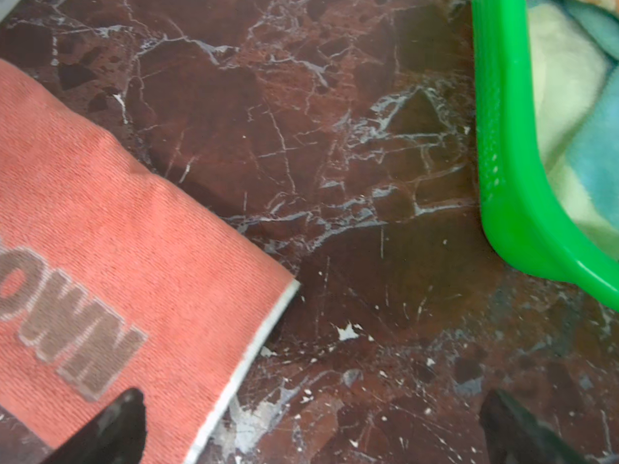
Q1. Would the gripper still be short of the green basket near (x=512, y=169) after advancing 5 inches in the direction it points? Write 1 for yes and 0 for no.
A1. 0

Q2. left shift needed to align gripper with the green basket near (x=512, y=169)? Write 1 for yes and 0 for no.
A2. 0

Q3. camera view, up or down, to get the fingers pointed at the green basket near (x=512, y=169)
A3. up

